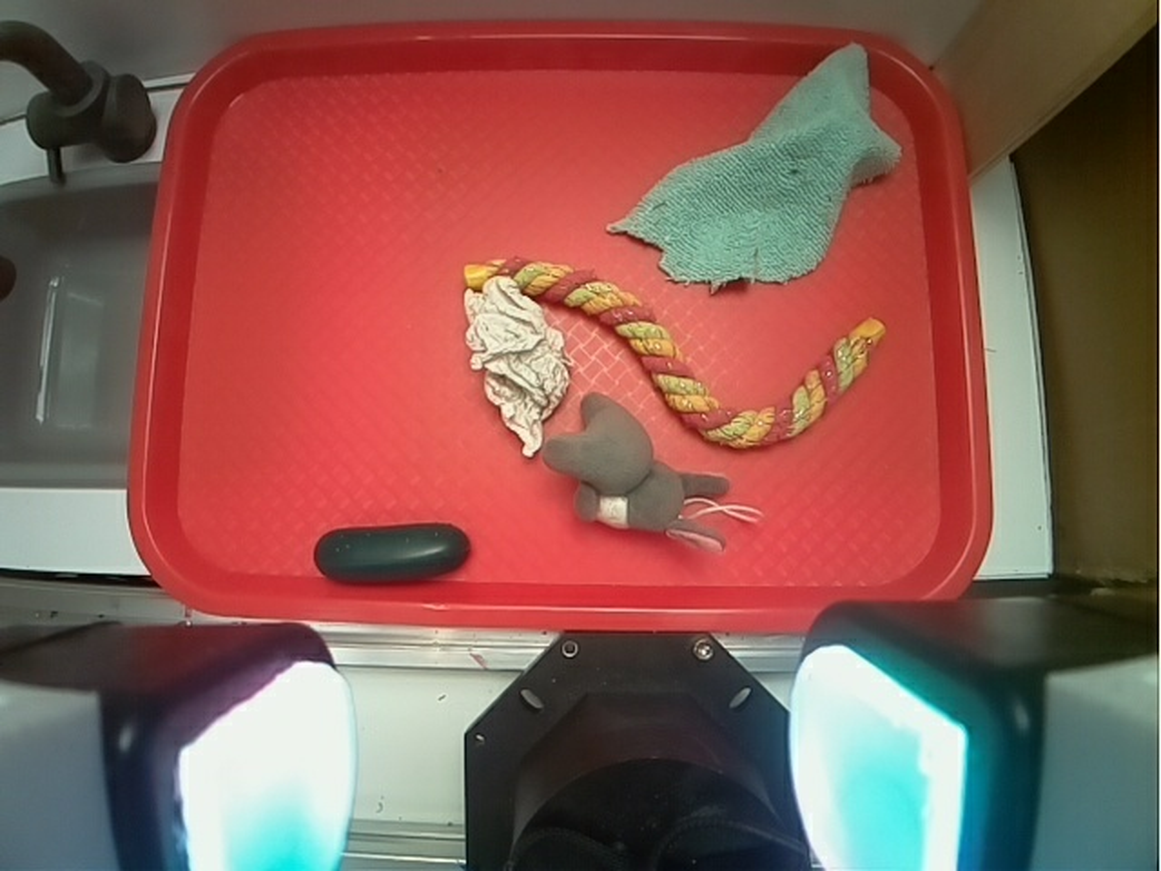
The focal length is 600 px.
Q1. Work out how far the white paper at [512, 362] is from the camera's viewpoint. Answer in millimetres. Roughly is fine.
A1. 257

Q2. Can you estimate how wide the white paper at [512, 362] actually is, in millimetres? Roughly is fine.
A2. 39

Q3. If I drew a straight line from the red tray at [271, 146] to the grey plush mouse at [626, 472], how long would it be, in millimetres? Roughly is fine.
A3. 250

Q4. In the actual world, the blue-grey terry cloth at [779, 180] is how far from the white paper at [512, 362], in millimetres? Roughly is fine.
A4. 155

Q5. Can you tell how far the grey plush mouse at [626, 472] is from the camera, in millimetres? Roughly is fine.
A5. 244

